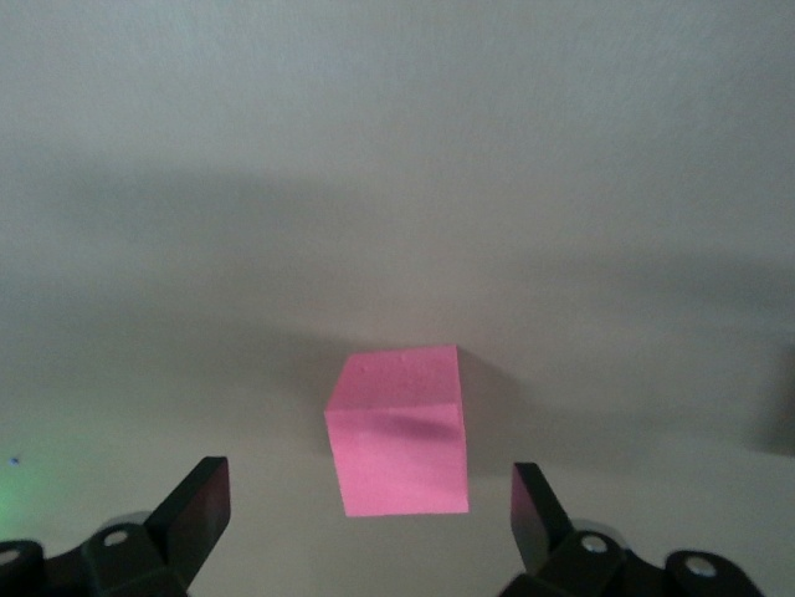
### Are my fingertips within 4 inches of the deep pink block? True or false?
true

